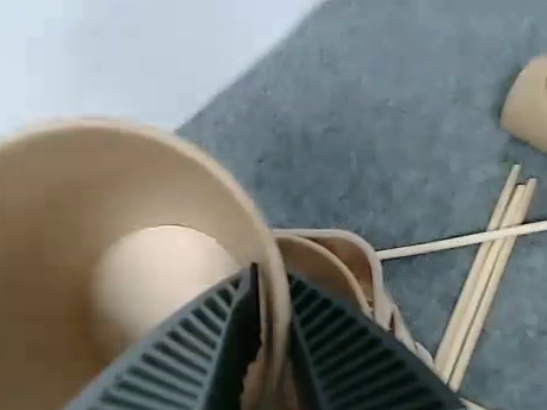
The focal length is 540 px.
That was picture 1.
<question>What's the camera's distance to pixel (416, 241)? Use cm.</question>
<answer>It's roughly 35.7 cm from the lens.</answer>
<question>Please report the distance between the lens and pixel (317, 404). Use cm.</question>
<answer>Pixel (317, 404) sits about 9.0 cm away.</answer>
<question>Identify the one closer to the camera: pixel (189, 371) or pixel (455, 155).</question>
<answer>Pixel (189, 371) sits closer.</answer>
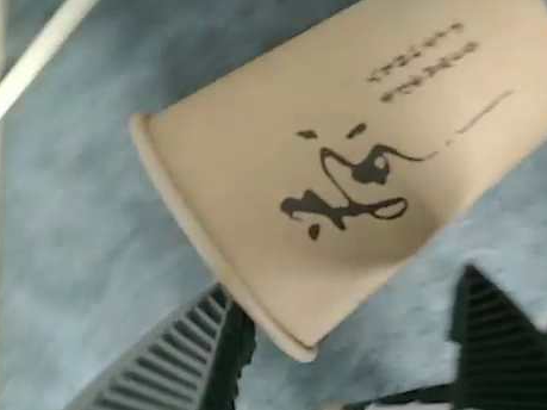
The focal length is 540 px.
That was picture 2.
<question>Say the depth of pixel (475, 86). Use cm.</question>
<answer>Approximately 12.7 cm.</answer>
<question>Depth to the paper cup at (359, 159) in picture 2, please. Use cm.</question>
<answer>Close to 12.0 cm.</answer>
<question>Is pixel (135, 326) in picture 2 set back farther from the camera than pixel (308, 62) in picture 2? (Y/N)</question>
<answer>Y</answer>
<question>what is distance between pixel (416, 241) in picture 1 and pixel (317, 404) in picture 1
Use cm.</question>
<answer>I get 28.1 cm.</answer>
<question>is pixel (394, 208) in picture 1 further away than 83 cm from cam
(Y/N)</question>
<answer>N</answer>
